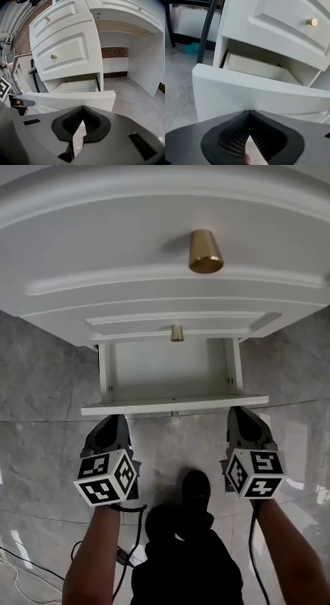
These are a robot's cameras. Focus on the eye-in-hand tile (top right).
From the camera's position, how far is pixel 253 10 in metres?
0.137

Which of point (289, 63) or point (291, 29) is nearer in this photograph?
point (291, 29)

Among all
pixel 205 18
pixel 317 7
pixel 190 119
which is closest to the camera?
pixel 317 7

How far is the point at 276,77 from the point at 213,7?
453 millimetres

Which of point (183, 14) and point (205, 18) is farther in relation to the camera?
point (183, 14)

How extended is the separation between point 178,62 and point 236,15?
1.815 ft

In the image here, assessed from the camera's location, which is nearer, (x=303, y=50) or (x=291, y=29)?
(x=291, y=29)

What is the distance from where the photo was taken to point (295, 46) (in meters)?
0.195

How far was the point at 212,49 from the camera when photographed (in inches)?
29.28

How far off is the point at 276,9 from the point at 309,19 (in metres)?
0.087

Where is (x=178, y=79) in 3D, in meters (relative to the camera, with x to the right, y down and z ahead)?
(-0.370, -0.007, 0.388)

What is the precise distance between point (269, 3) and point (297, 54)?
0.151m

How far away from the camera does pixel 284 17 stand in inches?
5.77

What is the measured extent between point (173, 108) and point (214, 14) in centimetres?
74.9

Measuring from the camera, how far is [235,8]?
13.2cm

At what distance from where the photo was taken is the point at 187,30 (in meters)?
0.599

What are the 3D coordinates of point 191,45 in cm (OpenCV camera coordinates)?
(-46.5, -29.5, 58.4)

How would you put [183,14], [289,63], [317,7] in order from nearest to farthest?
[317,7]
[289,63]
[183,14]

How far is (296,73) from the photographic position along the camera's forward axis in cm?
39.8

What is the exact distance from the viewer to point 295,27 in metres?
0.163

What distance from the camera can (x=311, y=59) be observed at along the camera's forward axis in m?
0.226

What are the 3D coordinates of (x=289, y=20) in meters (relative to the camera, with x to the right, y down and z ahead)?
(0.099, -0.139, 0.151)

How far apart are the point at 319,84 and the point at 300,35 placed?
89.8cm
